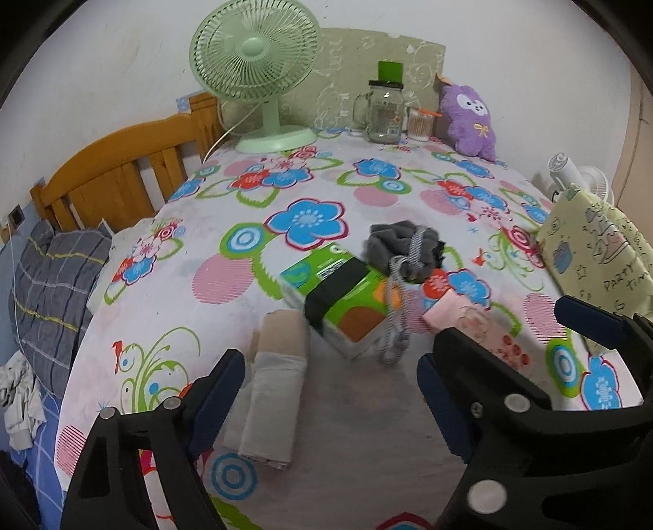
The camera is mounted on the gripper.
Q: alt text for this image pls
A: Robot gripper facing a flower-patterned table with a pale green fan and assorted household items.
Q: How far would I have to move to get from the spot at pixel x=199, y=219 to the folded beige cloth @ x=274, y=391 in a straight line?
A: 0.232 meters
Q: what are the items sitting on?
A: A white floral tablecloth
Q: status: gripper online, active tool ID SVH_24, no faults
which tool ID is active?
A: The active tool ID is SVH_24.
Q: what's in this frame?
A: A gripper's dark jaws reach over a table with a floral cover holding a green fan, a glass jar mug, a purple plush toy, folded cloth and a green package, with a wooden-framed bed behind.
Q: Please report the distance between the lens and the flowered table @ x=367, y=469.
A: 0.106 meters
